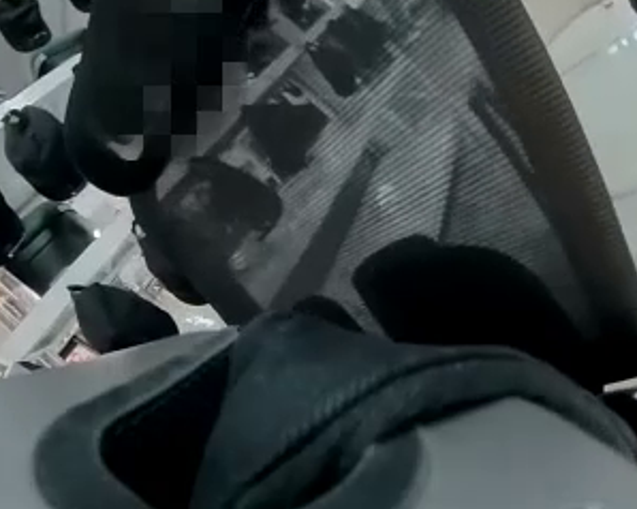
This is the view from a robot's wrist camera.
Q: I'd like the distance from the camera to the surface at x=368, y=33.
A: 0.187 m
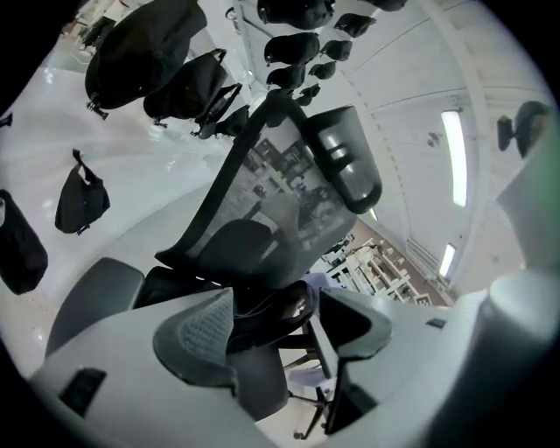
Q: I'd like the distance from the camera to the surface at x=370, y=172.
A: 0.372 m
